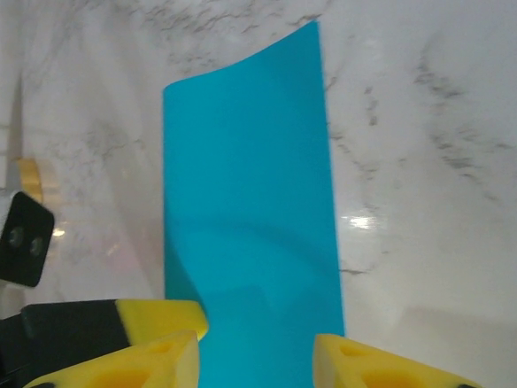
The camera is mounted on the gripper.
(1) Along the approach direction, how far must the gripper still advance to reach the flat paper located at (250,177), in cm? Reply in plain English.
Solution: The forward distance from the fingertips along the tool axis to the flat paper located at (250,177) is 7.5 cm.
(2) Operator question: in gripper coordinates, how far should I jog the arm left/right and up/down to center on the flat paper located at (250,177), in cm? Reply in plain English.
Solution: Aligning the claw with the flat paper located at (250,177) in the gripper's frame takes 0.3 cm to the left and 2.3 cm up.
